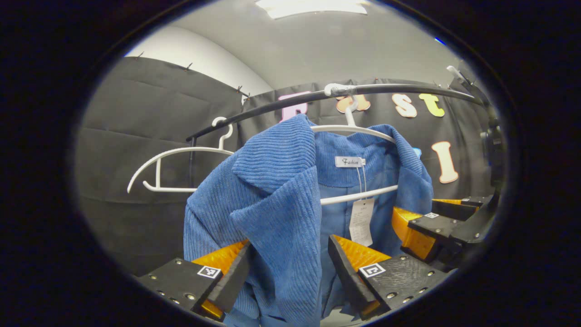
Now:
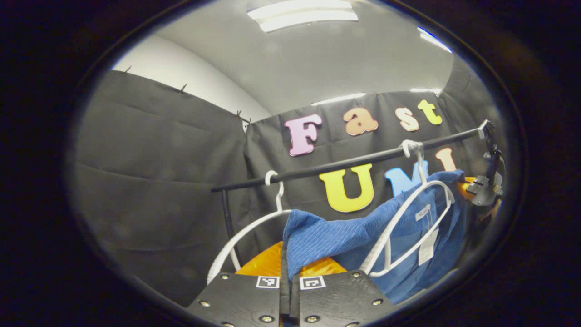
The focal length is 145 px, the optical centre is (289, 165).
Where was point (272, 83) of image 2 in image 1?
[280, 64]
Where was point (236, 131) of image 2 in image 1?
[234, 103]
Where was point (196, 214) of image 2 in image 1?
[181, 172]
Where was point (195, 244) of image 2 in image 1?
[175, 199]
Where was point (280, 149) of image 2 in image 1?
[270, 120]
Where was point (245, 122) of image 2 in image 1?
[244, 96]
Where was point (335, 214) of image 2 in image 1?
hidden
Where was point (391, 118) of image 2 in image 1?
[386, 102]
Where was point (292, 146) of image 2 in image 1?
[281, 119]
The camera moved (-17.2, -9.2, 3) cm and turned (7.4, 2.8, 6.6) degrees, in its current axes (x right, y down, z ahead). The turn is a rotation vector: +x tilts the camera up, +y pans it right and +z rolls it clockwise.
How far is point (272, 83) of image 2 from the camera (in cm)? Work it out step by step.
In image 1: (280, 64)
Lens distortion: too large to triangulate
Depth ≈ 219.2 cm
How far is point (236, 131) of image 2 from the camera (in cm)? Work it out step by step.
In image 1: (234, 103)
Lens distortion: too large to triangulate
Depth ≈ 121.0 cm
